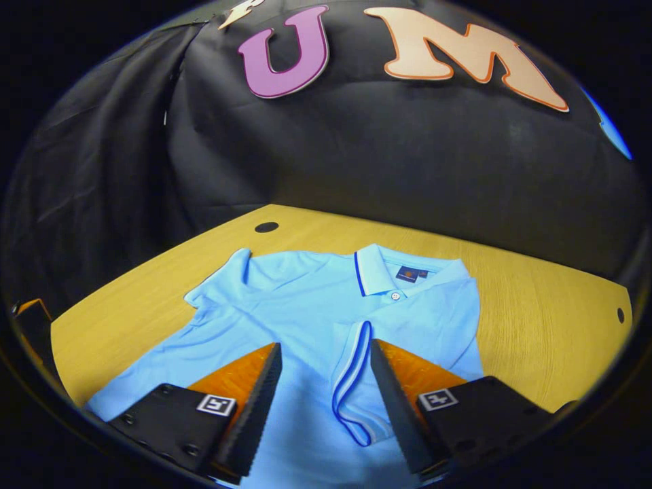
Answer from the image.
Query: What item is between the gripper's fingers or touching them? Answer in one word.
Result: Shirt
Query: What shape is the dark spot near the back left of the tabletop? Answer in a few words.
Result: Round
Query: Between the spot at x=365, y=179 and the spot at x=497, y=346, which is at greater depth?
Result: the spot at x=365, y=179
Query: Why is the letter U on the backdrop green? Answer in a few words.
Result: It's purple, not green.
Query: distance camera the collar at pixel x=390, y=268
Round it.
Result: 0.31 m
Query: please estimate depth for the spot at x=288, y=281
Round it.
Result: 0.31 m
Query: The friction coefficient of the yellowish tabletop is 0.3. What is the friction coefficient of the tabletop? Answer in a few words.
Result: 0.3
